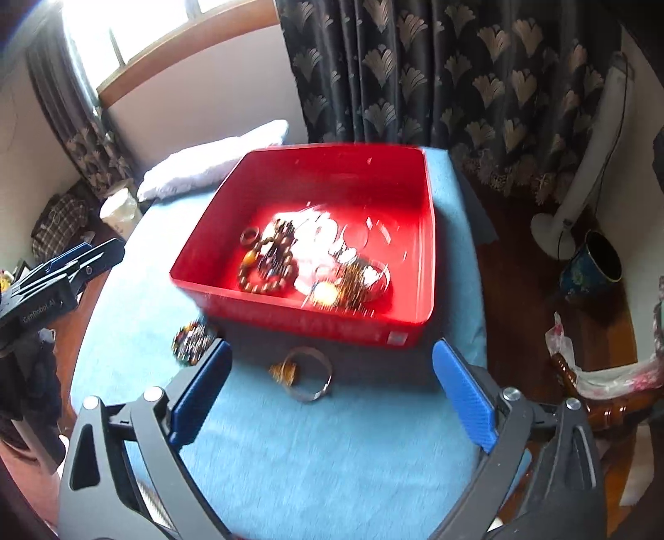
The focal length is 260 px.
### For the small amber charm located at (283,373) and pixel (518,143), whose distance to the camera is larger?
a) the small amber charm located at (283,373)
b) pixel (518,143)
b)

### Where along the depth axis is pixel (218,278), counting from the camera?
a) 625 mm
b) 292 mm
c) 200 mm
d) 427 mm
b)

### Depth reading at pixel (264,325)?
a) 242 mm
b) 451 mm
a)

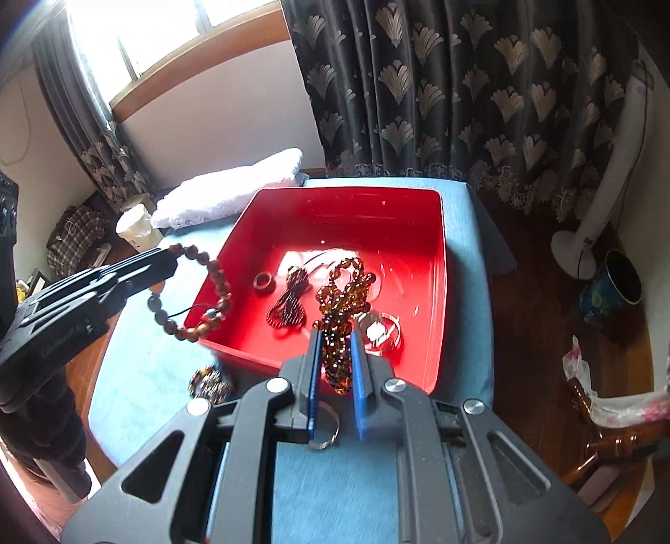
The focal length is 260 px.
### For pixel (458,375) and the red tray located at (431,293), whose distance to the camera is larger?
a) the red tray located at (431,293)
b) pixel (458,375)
a)

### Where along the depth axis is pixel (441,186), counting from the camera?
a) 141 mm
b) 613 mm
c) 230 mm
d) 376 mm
d)

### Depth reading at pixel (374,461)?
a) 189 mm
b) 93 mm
a)

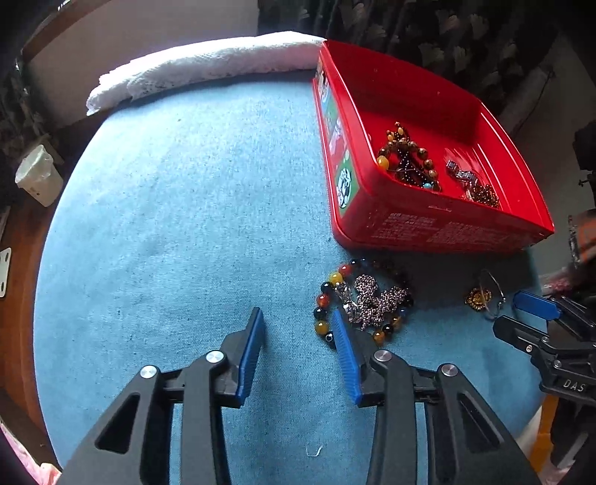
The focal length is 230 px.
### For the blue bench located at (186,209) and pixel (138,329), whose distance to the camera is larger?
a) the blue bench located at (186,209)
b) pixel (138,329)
a)

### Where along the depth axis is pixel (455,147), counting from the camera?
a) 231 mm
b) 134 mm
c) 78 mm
a)

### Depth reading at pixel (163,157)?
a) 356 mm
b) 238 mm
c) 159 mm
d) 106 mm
c)

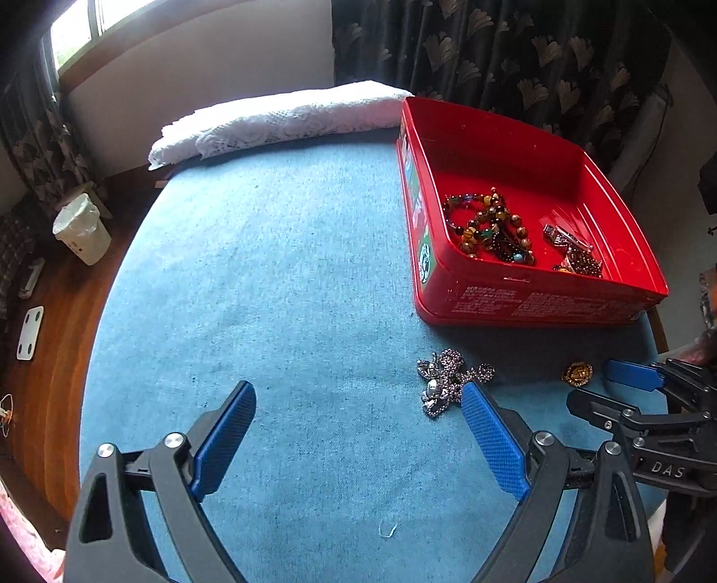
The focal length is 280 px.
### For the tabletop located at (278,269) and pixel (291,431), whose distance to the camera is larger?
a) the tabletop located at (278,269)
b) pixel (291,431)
a)

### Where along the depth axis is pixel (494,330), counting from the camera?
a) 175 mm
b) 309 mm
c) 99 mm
a)

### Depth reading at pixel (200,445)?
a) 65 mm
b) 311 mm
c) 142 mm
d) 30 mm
a)

